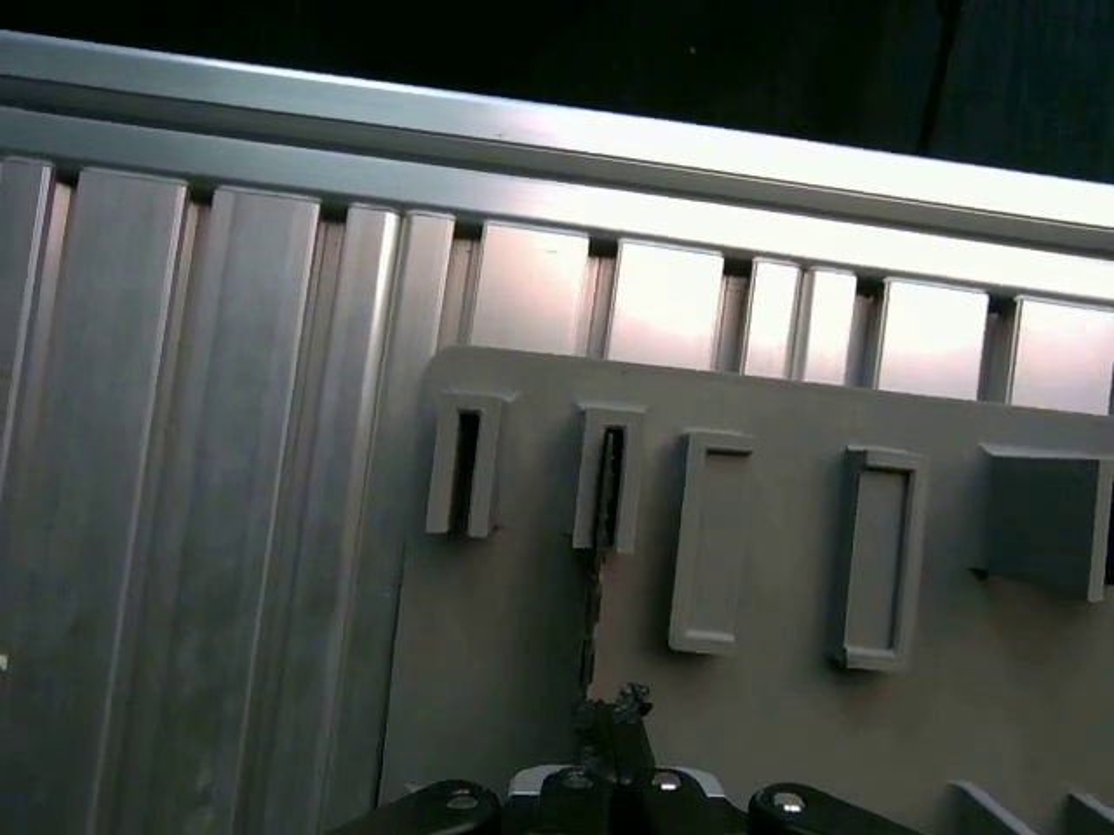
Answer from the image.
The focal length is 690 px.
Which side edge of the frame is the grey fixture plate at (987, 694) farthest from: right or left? left
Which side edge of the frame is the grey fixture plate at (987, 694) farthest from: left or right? left
